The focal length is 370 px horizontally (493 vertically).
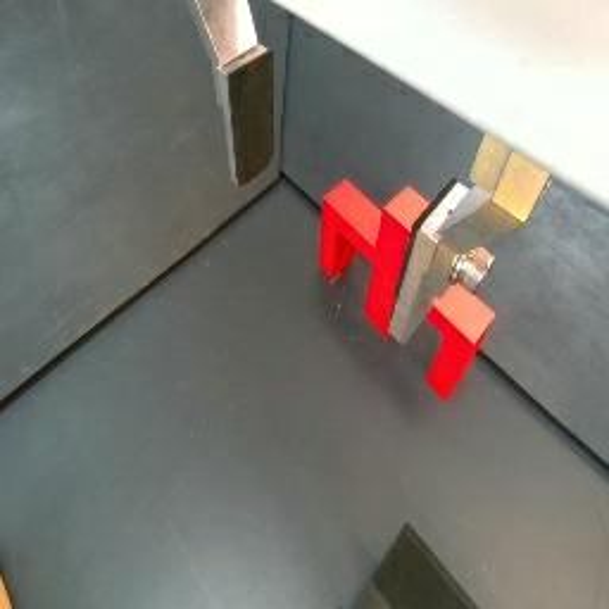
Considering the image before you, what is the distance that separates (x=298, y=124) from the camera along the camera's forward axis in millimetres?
430

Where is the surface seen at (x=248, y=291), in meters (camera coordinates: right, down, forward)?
(-0.048, -0.012, 0.369)

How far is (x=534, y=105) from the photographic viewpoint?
0.06 meters

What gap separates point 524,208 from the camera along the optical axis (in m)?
0.09

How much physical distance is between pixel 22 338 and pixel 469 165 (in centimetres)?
40.5

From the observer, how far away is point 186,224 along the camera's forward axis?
0.38m

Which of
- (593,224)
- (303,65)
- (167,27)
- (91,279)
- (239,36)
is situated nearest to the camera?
(239,36)

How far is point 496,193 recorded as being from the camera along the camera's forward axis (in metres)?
0.09

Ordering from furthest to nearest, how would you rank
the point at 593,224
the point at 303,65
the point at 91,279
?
the point at 303,65, the point at 91,279, the point at 593,224

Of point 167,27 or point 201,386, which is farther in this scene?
point 167,27

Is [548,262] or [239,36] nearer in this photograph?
[239,36]

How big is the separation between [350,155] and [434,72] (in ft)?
1.10

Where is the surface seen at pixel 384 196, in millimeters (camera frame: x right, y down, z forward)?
(88, -85, 378)

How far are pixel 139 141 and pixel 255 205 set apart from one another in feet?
0.43

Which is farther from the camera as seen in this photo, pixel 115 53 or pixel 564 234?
pixel 115 53

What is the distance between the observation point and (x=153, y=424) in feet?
0.99

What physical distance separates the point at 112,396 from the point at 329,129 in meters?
0.29

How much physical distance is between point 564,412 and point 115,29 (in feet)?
1.51

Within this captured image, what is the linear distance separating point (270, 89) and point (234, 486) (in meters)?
0.22

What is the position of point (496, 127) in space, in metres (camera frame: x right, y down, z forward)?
(0.038, -0.026, 0.070)

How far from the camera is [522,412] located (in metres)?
0.31

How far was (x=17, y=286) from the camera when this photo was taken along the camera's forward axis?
0.31 meters

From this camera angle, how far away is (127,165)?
0.35 meters
